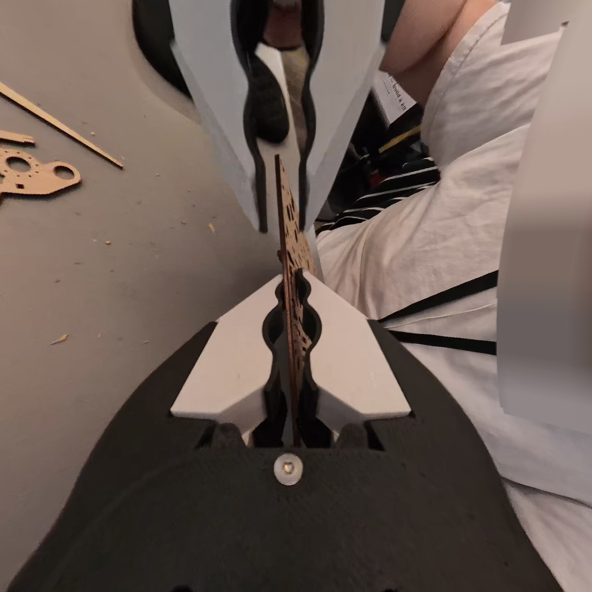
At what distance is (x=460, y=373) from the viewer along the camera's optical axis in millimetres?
274

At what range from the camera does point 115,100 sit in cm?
20.2

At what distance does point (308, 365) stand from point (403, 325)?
27.0 cm

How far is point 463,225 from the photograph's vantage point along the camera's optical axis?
0.915 feet

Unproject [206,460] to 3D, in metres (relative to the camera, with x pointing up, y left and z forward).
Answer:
(-0.034, 0.019, 0.052)

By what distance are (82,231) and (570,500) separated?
443 millimetres

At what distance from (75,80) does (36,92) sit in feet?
0.10

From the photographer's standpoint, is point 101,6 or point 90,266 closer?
point 90,266

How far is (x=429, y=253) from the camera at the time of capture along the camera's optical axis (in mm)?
298

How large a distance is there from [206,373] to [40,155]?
7.67 inches

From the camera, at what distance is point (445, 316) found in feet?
0.93

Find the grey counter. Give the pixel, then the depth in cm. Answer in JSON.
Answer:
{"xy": [96, 288], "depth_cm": 15.8}

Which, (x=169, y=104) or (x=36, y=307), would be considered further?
(x=169, y=104)

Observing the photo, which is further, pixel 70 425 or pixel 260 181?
pixel 70 425

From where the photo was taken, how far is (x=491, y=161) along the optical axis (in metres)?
0.26

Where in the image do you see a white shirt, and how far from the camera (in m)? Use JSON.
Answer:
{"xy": [448, 256], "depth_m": 0.287}

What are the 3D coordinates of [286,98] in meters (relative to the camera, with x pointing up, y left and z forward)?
(0.313, 0.015, 0.393)

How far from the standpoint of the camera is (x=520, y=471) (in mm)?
239

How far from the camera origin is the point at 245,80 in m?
0.08
